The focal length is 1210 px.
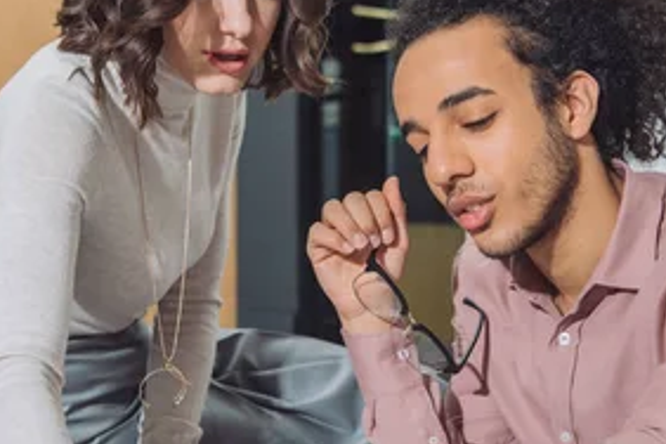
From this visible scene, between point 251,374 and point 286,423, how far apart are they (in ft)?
0.54

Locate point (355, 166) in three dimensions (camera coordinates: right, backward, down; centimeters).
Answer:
(9, -504, -23)

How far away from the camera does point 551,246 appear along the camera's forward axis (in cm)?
118

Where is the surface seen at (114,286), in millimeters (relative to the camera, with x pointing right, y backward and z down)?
(-252, -1396, 75)

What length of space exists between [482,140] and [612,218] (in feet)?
0.60

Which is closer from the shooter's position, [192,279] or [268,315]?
[192,279]

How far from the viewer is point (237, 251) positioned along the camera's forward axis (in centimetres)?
456

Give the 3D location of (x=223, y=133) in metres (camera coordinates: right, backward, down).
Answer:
(-0.14, -1.54, -0.11)

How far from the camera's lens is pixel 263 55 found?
1.39 meters

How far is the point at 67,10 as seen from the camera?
1.33m

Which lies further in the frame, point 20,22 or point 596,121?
point 20,22

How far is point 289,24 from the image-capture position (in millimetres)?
1345

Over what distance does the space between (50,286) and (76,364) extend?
0.44 metres

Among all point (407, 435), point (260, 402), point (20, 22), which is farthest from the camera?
point (20, 22)

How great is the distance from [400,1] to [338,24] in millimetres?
3715

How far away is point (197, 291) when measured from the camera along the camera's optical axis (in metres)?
1.50

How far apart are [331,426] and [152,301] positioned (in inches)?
10.7

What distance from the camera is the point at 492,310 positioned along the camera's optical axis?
125 centimetres

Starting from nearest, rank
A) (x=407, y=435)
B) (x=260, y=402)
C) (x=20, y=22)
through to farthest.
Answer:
(x=407, y=435), (x=260, y=402), (x=20, y=22)

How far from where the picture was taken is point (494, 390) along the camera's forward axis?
1226 millimetres

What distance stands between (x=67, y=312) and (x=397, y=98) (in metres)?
0.35

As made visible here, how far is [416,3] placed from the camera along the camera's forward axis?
1.27 m
